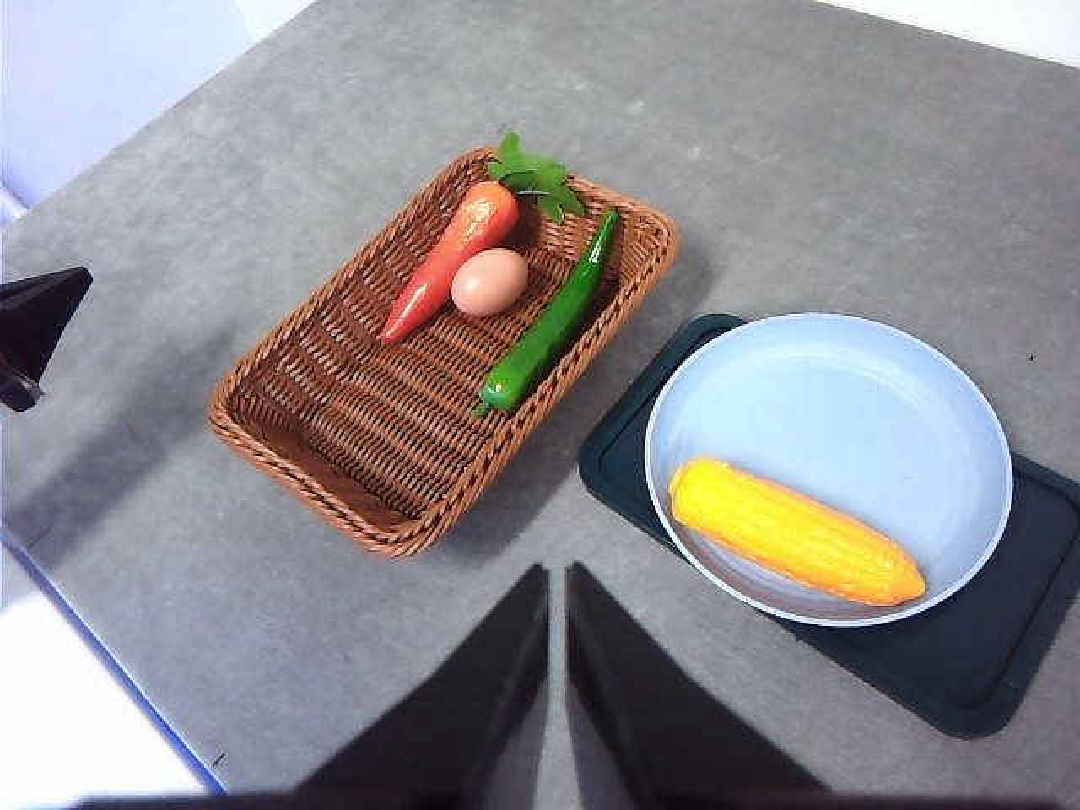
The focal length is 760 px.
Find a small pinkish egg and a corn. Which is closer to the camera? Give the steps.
Small pinkish egg: pixel (488, 282), depth ≈ 52.6 cm
Corn: pixel (797, 530), depth ≈ 40.0 cm
Comparison: 40.0 < 52.6
Closer: corn
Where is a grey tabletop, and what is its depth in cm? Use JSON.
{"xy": [844, 151], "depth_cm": 60.4}
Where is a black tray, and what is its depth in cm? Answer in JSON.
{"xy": [989, 658], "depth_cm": 39.2}
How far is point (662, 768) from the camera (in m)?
0.068
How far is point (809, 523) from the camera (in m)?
0.401
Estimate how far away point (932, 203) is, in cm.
56.2
